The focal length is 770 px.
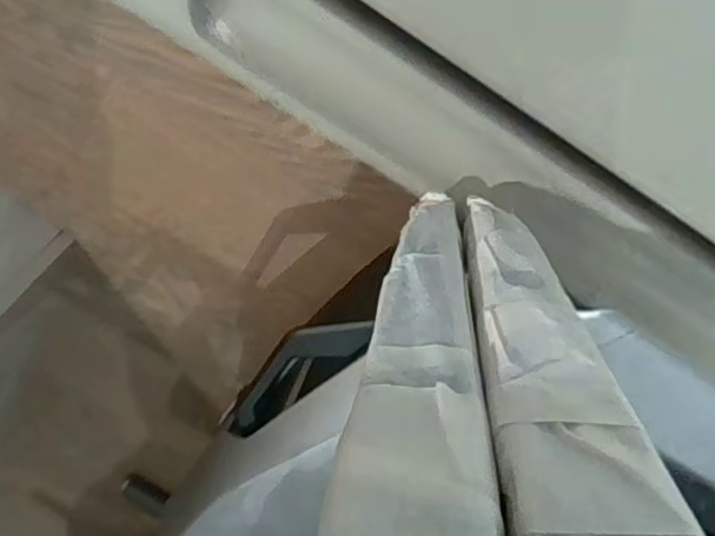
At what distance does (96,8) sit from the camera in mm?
796

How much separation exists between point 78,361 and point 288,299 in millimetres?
351

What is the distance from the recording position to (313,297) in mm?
949

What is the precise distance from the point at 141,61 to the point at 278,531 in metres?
0.507

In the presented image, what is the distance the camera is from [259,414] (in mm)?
757

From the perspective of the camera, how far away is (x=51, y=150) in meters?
0.921

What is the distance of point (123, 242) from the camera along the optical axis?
973 millimetres

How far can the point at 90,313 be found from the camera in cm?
105.0

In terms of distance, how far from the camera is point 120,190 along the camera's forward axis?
927mm

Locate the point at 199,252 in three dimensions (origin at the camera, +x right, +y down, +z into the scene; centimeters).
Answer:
(-19.2, -1.9, 95.1)

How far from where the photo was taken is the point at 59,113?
88.6 cm

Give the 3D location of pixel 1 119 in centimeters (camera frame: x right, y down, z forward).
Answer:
(-41.5, -17.4, 91.2)

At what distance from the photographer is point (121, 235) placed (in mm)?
967

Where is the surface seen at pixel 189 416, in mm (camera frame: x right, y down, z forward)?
(-244, 216, 1129)
